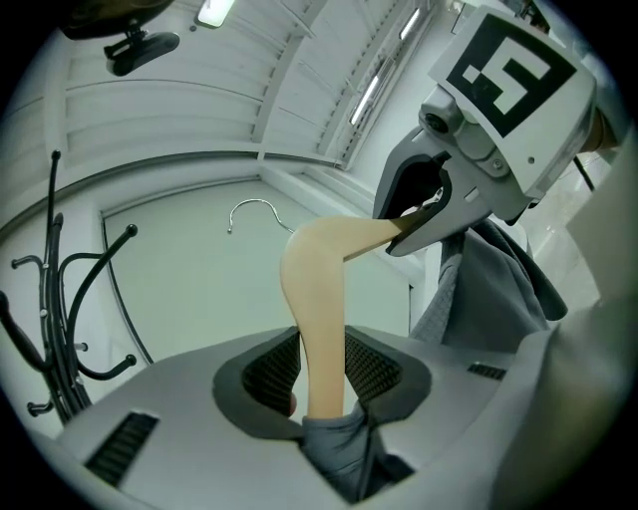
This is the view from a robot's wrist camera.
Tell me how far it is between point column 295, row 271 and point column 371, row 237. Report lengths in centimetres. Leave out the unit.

7.6

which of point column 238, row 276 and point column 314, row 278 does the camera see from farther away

point column 238, row 276

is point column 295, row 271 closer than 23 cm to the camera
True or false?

True.

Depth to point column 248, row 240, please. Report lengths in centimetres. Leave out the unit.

89.7

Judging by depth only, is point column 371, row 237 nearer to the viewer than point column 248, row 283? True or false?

True.

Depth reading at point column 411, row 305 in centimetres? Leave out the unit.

112.2

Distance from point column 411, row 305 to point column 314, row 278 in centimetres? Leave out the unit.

135.0

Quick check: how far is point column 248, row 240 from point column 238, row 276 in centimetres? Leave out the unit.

28.4

